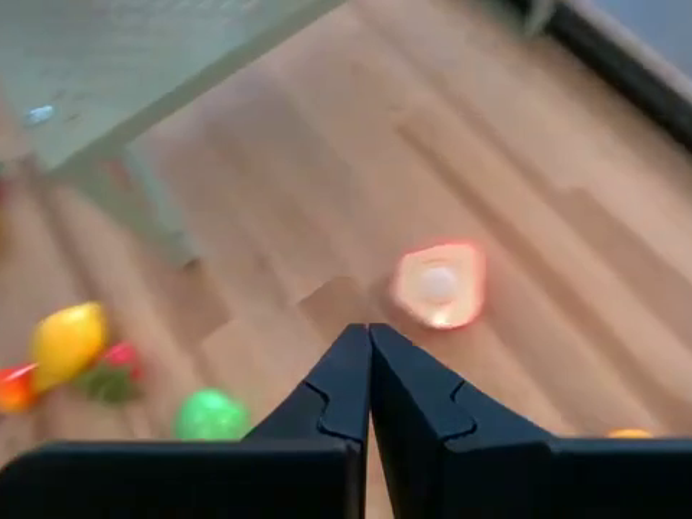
Q1. distance camera point (56, 456)
Tell me briefly.
A1. 3.3 cm from the camera.

Q2. how far apart point (216, 407) and point (587, 287)
Tell me briefly.
A2. About 25.0 cm apart.

Q3. Estimate the distance between the camera and point (611, 245). Tell me briefly.
A3. Around 31.3 cm.

Q4. Of point (617, 43) and point (234, 46), which lies nearer to the camera? Tell me briefly.
A4. Going with point (234, 46).

Q5. Check whether the distance from the camera to point (434, 355) exceeds 23 cm.
A5. yes

Q6. What's the range from the camera to point (216, 407)? Answer in a sentence.
A6. I'd estimate 29.2 cm.

